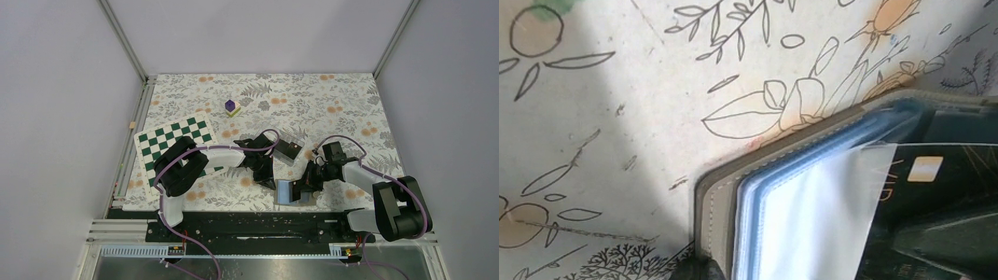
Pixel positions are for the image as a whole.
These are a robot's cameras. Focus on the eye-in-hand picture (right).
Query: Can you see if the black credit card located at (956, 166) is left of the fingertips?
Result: no
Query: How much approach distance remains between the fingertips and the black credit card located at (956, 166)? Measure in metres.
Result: 0.026 m
